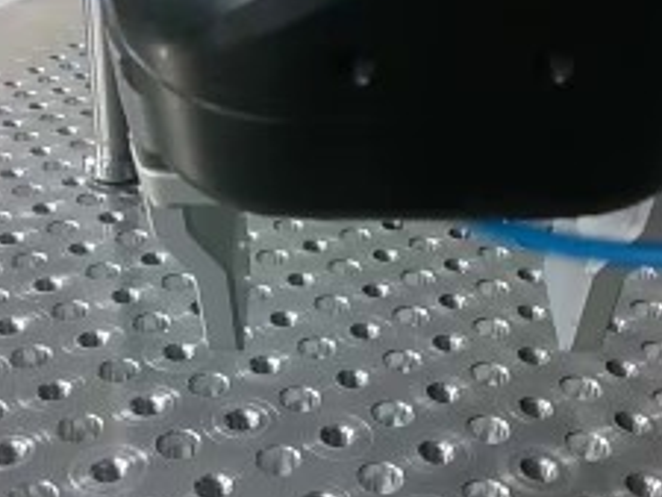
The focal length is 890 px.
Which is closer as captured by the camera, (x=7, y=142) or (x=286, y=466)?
(x=286, y=466)

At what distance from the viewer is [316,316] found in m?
0.218

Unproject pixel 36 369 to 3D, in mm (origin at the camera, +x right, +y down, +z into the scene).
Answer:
(-64, 26, 193)

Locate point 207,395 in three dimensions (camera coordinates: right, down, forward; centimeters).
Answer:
(-2.6, 3.1, 18.9)

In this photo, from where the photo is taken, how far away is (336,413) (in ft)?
0.608

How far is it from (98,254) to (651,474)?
0.484 feet

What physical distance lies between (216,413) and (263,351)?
24mm

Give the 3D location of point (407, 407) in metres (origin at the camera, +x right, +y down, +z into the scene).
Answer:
(0.016, 0.034, 0.189)

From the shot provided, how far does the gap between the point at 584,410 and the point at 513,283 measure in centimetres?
5.5

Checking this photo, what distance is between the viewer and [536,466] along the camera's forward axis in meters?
0.176

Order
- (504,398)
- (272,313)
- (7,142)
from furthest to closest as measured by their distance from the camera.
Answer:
(7,142)
(272,313)
(504,398)

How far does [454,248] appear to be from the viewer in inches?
10.02

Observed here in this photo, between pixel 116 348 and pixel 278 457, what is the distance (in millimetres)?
51

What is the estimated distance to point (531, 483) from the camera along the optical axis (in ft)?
0.557

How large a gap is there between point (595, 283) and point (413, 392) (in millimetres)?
48

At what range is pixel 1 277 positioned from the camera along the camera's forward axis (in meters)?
0.225

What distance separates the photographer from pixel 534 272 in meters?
0.246

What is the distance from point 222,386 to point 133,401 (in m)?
0.019

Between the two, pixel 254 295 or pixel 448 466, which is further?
pixel 254 295

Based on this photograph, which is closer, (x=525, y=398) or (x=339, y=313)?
(x=525, y=398)

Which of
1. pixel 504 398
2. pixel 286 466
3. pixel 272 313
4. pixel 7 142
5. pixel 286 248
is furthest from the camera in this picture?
pixel 7 142

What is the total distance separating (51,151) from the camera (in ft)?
0.980

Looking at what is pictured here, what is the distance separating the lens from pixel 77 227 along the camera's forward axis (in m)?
0.252
